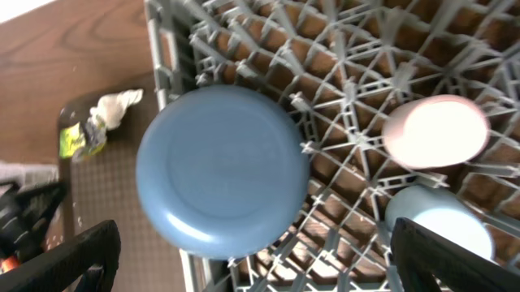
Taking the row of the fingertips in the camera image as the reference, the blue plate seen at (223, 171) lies above it.
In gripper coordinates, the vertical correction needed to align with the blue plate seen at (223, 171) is 6.4 cm down.
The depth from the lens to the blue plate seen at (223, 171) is 26.7 cm.
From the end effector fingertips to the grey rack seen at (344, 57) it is 28.7 cm.
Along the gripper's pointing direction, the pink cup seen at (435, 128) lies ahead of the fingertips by 12.9 cm.
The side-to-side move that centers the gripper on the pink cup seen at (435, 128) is 14.5 cm to the right.
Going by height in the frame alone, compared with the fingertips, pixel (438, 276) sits lower.
